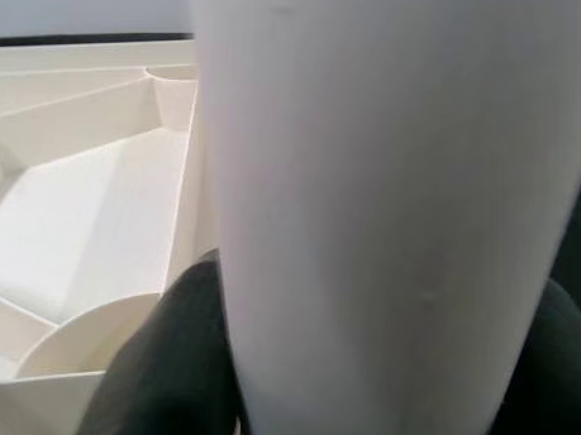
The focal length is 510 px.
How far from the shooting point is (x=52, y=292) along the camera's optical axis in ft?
0.650

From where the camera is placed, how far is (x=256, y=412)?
62mm

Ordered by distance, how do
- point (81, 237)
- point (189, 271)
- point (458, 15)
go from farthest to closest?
point (81, 237) → point (189, 271) → point (458, 15)

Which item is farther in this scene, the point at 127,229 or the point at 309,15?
the point at 127,229

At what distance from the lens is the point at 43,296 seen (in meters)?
0.196

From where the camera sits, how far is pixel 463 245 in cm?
5.3

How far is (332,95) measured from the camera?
4.7 cm

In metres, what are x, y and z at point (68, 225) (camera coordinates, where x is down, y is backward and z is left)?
(0.004, -0.243, 0.104)

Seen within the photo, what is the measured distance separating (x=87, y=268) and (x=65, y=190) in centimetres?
7.7

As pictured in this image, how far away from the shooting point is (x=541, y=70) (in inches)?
1.79

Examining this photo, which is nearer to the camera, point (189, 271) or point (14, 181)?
point (189, 271)

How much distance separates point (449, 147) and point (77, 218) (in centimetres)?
23.3

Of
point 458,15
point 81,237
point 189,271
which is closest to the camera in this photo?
point 458,15

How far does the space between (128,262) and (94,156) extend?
10.9 centimetres

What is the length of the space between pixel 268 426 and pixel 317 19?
0.149 ft

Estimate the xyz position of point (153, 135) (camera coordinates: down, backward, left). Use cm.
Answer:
(-5.0, -31.5, 8.4)

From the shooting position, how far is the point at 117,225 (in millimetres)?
242

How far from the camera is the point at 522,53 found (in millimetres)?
44

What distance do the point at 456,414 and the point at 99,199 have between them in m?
0.240

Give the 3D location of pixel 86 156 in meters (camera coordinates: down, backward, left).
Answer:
(-0.035, -0.298, 0.117)

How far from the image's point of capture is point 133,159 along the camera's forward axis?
29.4 centimetres

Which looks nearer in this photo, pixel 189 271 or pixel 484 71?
pixel 484 71
